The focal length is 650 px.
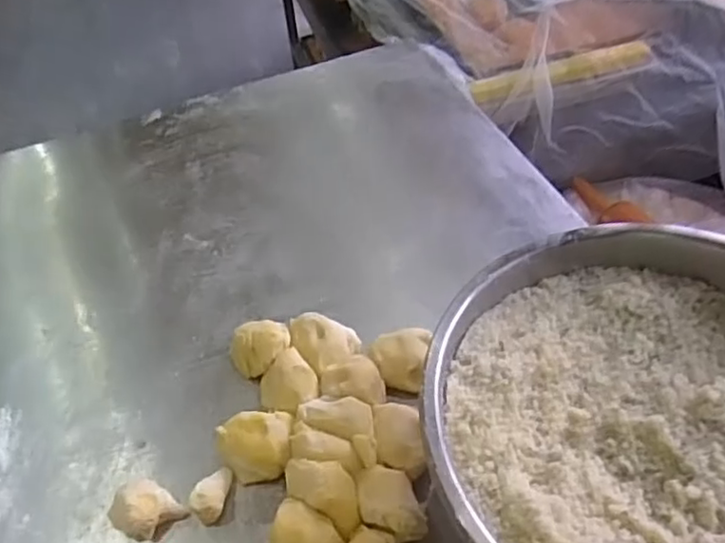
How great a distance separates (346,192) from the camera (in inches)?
27.60

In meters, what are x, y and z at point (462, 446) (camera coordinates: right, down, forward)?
(0.058, 0.103, 0.384)

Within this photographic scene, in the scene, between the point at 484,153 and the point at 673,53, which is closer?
the point at 484,153

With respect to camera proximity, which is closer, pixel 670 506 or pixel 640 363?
pixel 670 506

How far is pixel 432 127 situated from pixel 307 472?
442 mm

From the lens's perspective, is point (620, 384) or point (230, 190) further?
point (230, 190)

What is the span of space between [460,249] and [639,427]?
0.867 feet

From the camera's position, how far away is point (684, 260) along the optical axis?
477 mm

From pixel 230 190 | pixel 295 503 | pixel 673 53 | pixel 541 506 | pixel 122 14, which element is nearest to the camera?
pixel 541 506

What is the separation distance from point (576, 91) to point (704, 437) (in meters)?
0.51

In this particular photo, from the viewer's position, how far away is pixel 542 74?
2.658ft

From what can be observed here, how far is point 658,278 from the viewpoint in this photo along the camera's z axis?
1.572 feet

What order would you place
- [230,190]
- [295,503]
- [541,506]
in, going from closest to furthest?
[541,506] → [295,503] → [230,190]

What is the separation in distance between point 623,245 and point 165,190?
46.3 cm

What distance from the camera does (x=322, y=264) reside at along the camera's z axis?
2.064 feet

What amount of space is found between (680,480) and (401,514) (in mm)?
167

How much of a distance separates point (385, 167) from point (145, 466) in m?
0.40

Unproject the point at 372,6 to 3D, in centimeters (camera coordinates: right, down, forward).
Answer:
(1.6, -42.4, 103.5)

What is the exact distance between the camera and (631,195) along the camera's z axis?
86.5 centimetres

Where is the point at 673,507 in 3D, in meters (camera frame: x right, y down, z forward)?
(0.177, 0.135, 0.378)

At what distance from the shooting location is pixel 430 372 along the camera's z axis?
401 mm

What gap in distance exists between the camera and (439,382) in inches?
15.89

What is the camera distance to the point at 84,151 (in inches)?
83.65
